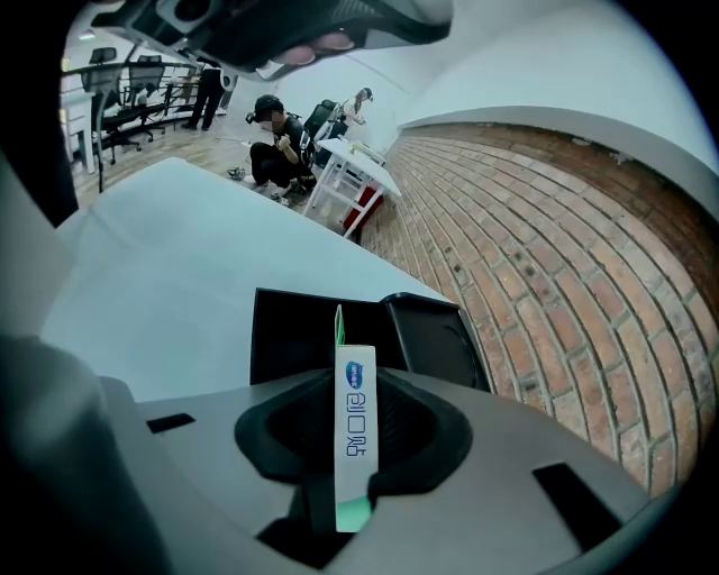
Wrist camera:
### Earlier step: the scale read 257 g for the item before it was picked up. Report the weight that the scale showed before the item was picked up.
257 g

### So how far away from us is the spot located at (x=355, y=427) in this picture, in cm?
8.4 centimeters

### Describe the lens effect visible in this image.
Wide fisheye distortion with dark corners.

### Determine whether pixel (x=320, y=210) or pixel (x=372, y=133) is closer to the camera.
pixel (x=320, y=210)

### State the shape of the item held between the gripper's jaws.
It is a thin, elongated rectangular box.

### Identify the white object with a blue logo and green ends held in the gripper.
It is a small, slim product box.

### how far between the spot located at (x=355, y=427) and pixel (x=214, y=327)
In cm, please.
14.5 centimeters

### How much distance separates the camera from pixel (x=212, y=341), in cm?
11.9 centimeters

